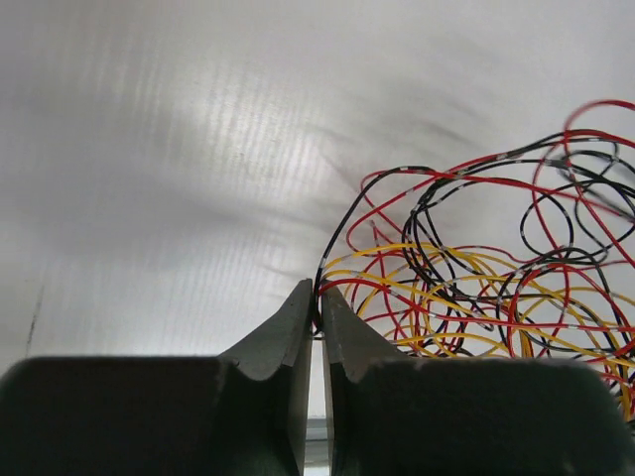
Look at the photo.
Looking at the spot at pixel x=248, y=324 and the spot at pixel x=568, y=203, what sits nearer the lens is the spot at pixel x=248, y=324.
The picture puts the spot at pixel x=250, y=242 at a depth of 181 millimetres.
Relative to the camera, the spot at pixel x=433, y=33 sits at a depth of 176 millimetres.
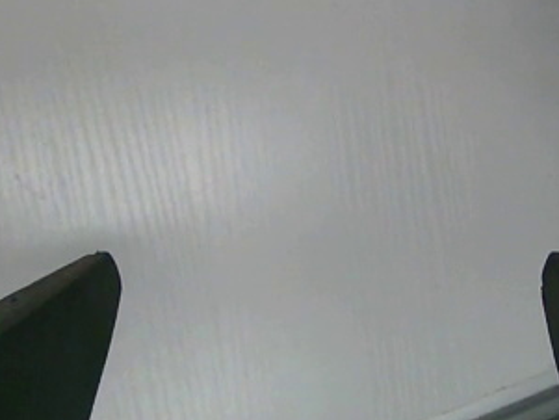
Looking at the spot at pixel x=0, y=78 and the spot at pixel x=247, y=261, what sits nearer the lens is the spot at pixel x=0, y=78.
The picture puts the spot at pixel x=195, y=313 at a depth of 288 millimetres.
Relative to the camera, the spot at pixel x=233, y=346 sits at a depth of 296 millimetres.
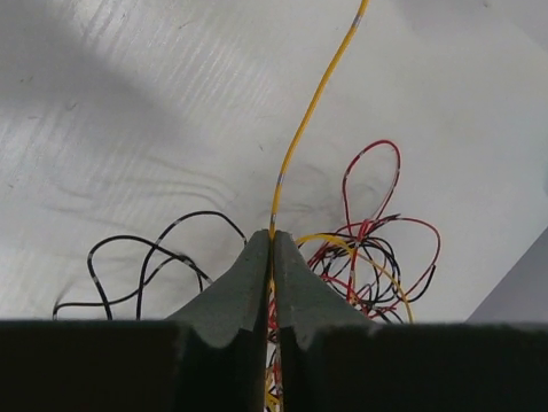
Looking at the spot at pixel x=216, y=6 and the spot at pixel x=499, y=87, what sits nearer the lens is the spot at pixel x=216, y=6.
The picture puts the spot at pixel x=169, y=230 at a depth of 204 millimetres.
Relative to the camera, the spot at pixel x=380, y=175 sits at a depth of 279 millimetres.
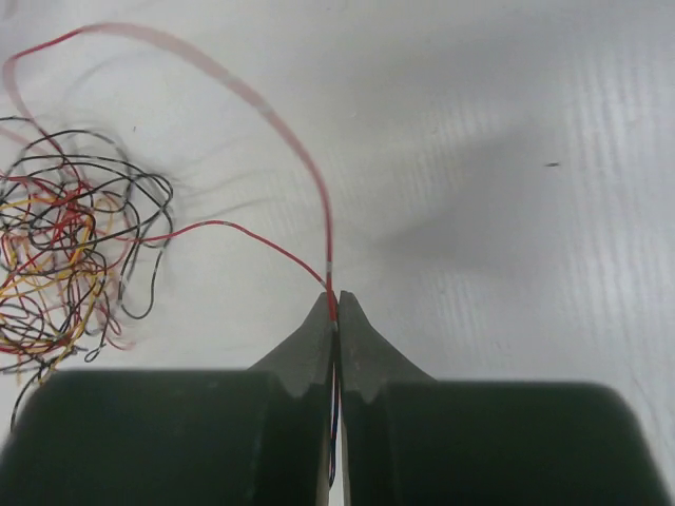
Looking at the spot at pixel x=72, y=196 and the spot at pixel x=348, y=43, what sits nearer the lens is the spot at pixel x=348, y=43.
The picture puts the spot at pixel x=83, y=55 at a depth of 234 millimetres.
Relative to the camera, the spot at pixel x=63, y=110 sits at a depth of 252 millimetres.
